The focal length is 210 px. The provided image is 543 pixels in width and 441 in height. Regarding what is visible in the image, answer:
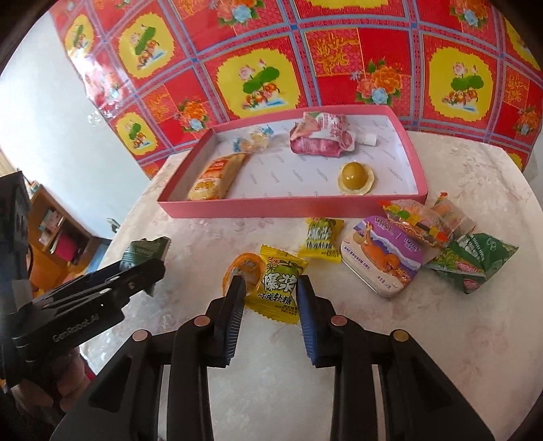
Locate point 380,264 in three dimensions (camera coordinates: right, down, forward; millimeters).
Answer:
(74, 25, 127)

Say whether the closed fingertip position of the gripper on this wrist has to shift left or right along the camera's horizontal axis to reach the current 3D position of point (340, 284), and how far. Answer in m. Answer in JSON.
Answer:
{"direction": "right", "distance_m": 0.049}

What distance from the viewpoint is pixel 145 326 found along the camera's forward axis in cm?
16.6

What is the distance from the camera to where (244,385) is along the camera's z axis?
0.383 ft

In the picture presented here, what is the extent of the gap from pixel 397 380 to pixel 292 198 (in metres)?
0.144

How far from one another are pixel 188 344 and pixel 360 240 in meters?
0.129

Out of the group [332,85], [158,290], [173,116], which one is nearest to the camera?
[158,290]

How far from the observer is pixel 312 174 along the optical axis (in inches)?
8.62

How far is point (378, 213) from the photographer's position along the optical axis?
15.8cm

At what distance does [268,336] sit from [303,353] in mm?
29

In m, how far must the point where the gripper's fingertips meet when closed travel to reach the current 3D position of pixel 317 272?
0.043

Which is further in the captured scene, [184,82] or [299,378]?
[184,82]

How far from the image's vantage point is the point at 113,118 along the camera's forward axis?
0.313m

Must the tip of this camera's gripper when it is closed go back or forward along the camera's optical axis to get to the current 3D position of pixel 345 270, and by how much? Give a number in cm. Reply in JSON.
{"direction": "forward", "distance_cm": 2.0}

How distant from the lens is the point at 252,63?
0.708 ft

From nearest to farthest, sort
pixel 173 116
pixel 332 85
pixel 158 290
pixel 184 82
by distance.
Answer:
pixel 158 290 → pixel 332 85 → pixel 184 82 → pixel 173 116

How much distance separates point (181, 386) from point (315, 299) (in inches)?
2.73

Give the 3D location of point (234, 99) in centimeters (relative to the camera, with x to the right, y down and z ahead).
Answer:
(-5.7, -19.5, 27.0)

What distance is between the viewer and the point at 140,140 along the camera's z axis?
1.195 feet

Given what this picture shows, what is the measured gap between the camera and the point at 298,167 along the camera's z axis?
0.760 feet

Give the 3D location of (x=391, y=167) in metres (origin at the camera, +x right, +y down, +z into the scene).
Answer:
(0.129, -0.065, 0.193)

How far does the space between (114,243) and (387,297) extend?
36.0 cm

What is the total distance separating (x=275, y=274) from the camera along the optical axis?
119mm

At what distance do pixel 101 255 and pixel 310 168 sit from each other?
5.863ft

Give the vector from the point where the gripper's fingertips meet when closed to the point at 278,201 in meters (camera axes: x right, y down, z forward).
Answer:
(0.004, -0.058, 0.044)

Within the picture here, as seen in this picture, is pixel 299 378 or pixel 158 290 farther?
pixel 158 290

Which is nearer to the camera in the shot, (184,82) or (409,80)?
(409,80)
